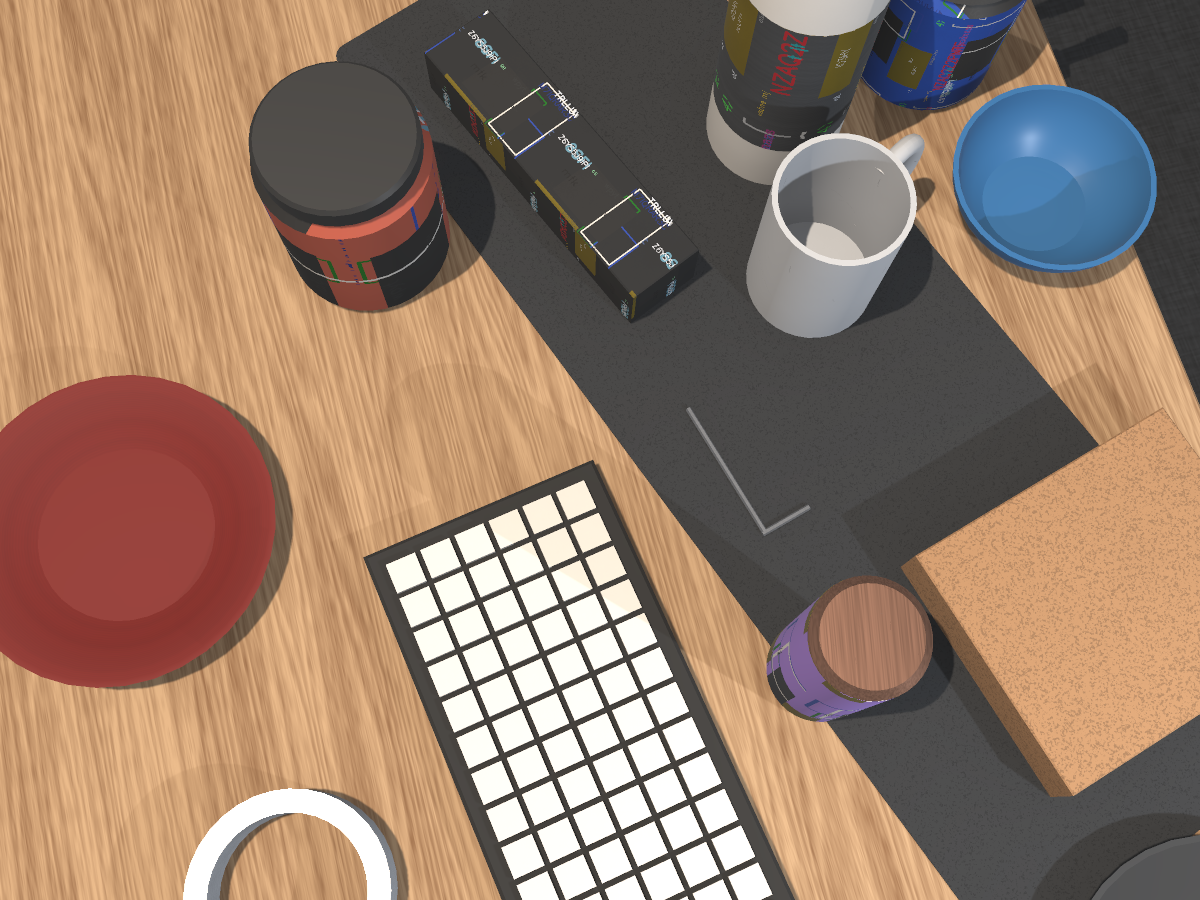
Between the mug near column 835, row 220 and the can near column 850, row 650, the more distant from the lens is the mug.
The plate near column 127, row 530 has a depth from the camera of 693mm.
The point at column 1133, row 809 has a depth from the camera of 667mm.
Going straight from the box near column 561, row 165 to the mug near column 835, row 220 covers 156mm.
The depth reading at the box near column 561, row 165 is 714mm.
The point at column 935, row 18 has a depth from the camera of 682mm.
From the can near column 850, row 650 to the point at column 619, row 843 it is 170mm.
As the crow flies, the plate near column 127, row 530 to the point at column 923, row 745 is 427mm.
